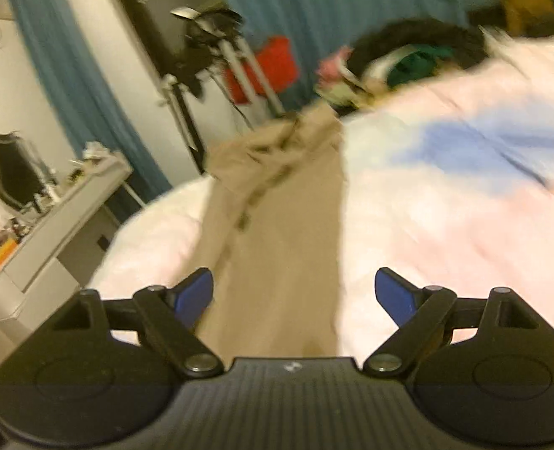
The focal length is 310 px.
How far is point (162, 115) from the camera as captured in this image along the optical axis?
5.589ft

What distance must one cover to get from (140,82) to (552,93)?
6.212 ft

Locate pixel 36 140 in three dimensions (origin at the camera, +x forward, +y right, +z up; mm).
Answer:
(1430, -1467, 470)

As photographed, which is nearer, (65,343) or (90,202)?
(65,343)

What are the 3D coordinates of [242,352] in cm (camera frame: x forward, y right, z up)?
(27.4, -3.3, -11.9)

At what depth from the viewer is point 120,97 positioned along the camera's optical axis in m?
1.645

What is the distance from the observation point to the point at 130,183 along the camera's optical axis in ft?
5.938

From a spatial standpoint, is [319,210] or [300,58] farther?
[300,58]

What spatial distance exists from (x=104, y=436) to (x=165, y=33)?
2.004 m

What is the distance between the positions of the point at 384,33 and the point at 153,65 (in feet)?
4.394

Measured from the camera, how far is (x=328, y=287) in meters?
0.299

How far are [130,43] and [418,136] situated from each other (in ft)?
5.707

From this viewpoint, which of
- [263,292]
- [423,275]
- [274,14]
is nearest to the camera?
[423,275]

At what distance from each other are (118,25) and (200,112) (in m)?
0.776

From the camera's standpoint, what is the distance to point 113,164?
158.6 centimetres

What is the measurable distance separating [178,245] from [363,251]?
333 mm

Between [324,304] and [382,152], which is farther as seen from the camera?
[382,152]

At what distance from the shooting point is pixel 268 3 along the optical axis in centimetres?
122.1

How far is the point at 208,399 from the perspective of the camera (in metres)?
0.050

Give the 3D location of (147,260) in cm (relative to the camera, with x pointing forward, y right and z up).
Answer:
(53.7, -23.7, -6.7)

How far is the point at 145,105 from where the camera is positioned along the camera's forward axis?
5.483ft

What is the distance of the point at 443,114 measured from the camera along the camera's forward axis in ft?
1.482

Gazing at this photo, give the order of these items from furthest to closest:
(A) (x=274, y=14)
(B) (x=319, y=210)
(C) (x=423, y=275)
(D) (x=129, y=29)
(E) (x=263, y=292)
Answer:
(D) (x=129, y=29), (A) (x=274, y=14), (B) (x=319, y=210), (E) (x=263, y=292), (C) (x=423, y=275)
